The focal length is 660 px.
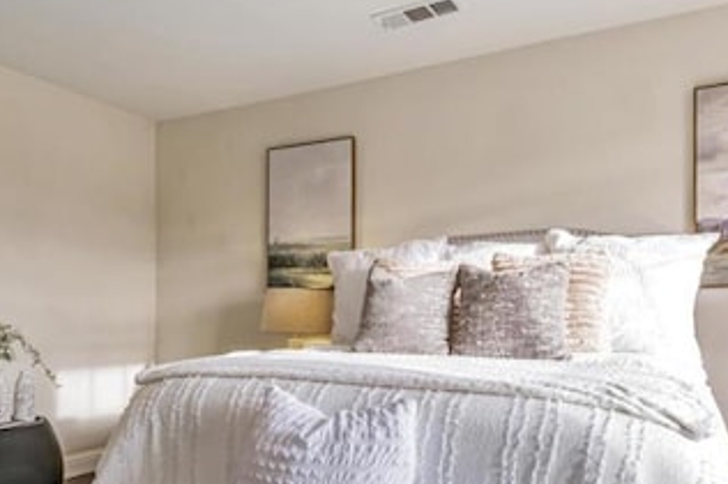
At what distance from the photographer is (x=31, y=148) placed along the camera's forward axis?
381 centimetres

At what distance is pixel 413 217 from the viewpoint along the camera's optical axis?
3.87 metres

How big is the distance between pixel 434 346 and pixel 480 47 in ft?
5.95

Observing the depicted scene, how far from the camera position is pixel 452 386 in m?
1.55

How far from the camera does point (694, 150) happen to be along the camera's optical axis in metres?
3.27

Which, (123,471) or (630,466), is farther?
(123,471)

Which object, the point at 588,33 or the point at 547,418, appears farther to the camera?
the point at 588,33

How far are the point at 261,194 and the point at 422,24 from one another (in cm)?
154

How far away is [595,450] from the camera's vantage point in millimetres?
1347

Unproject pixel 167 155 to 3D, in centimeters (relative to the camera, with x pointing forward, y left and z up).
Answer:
(472, 144, 61)

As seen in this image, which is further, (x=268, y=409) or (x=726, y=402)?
(x=726, y=402)

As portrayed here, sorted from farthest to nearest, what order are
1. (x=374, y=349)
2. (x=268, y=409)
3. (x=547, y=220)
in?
(x=547, y=220) → (x=374, y=349) → (x=268, y=409)

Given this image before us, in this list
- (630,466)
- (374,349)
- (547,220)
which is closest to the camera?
(630,466)

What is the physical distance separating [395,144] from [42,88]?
2.16 metres

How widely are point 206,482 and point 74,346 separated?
104 inches

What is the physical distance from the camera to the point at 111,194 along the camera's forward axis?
436 cm

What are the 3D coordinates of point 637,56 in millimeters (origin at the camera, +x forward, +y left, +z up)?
(3435, -1284, 867)

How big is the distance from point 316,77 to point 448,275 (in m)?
1.78

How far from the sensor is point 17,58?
3577 mm

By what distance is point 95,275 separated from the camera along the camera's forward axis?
4.16 metres

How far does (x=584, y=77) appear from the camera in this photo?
11.6 feet

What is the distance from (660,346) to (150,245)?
338 centimetres

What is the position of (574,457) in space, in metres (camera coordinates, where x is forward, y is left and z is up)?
(1.36, -0.42, -0.45)
